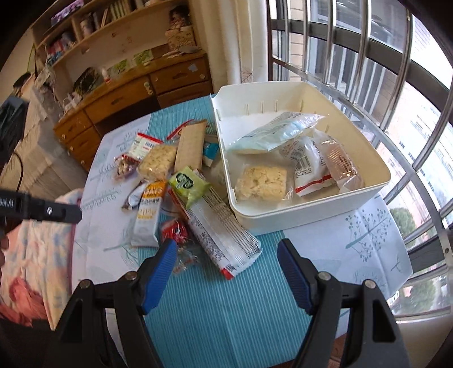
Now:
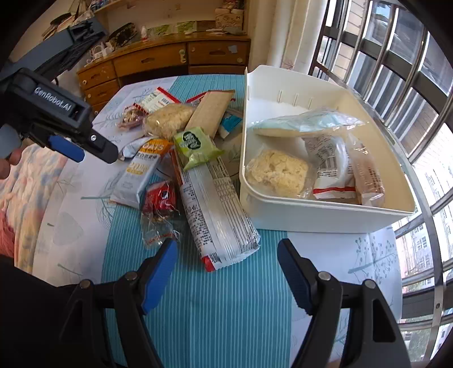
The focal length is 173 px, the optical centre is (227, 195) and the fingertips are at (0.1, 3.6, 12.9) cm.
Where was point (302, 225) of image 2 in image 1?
[294, 222]
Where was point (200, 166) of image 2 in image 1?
[198, 200]
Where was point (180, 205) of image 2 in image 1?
[192, 236]
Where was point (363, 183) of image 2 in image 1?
[336, 171]
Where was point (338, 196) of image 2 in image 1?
[319, 187]
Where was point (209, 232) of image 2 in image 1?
[220, 250]
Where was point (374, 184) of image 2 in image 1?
[346, 169]
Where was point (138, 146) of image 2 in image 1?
[140, 194]
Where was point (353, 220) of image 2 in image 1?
[338, 205]
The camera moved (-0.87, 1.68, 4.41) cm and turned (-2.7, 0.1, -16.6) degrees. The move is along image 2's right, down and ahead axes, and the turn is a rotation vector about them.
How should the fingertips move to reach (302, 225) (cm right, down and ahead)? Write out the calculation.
In image 1: (294, 222)
Lens distortion: too large to triangulate
Estimated depth ≈ 17.6 cm
Right of the camera ≈ 8.3 cm
Down from the camera ≈ 3.4 cm
From the fingertips = (right, down, depth) - fingertips = (8.3, 3.4, 17.6) - (0.1, 3.6, 12.9) = (8.2, -0.2, 4.7) cm
Would the fingertips close on that exact spot? no
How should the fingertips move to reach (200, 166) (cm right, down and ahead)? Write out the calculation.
In image 1: (198, 200)
Lens distortion: small
Without the rotation = (198, 200) rotated by (2.7, -0.1, 16.6) degrees = (199, 183)
Parallax in y = 183 - 166 = 17 px
Pixels from centre = 183 - 195 = -12 px
Depth = (focal length * move down - pixels from centre * move ahead) / parallax = (173 * 1.68 - (-12) * 4.41) / 17 = (290.64 - (-52.92)) / 17 = 343.56 / 17 = 20.2 cm
Right of the camera = (x - centre x) * depth / focal length = (200 - 227) * 20.2 / 173 = -3.2 cm
Down from the camera = (y - centre y) * depth / focal length = (166 - 195) * 20.2 / 173 = -3.4 cm
From the fingertips = (right, down, depth) - fingertips = (-3.2, -3.4, 20.2) - (0.1, 3.6, 12.9) = (-3.3, -7.0, 7.3) cm
Would the fingertips close on that exact spot? no
